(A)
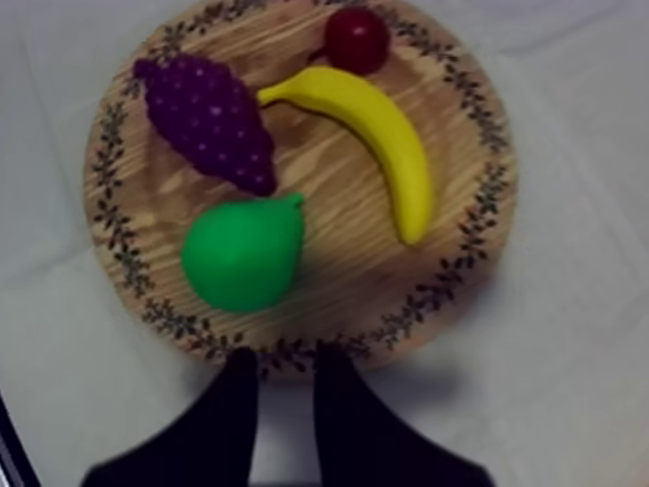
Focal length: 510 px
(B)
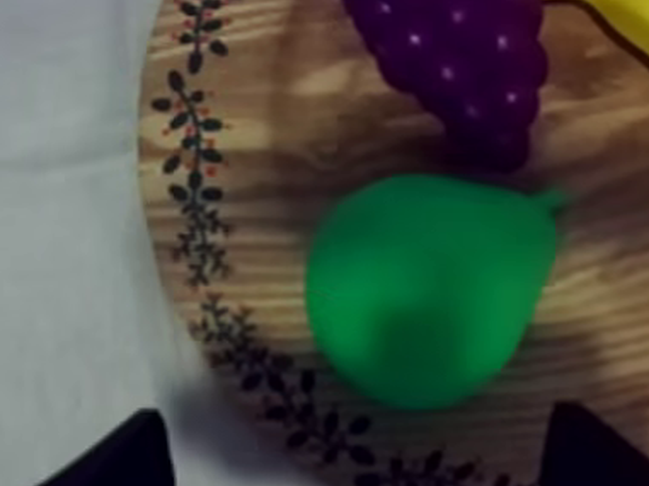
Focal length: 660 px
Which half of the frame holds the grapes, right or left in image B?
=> right
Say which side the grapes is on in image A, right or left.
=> left
